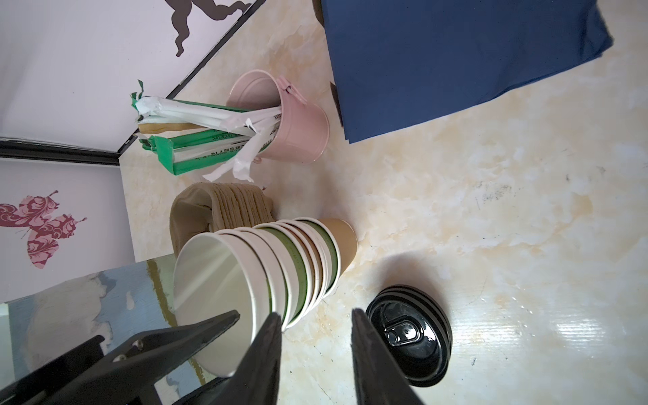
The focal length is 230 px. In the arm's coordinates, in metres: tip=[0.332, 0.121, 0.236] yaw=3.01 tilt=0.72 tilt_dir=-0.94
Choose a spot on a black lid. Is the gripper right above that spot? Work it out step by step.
Black lid: pixel (406, 315)
Going straight down, the gripper lands at: (410, 243)
Gap right in the image ≈ -0.001 m
Gap up in the image ≈ -0.076 m
Image right, in the arm's axes = (cos(yaw), sin(yaw)) = (cos(3.01), sin(3.01)) = (-0.991, 0.131)
Image up, in the arm's axes = (-sin(yaw), cos(yaw)) = (-0.131, -0.991)
Move = gap right × image right + gap up × image up = -0.001 × (-0.991, 0.131) + (-0.076) × (-0.131, -0.991) = (0.011, 0.075) m
New position = tip + move = (0.332, 0.121) + (0.011, 0.075) = (0.343, 0.196) m
Distance to move = √(0.011² + 0.075²) = 0.076 m
Lined up (within 0.02 m)? 0.076 ≥ 0.02, so no
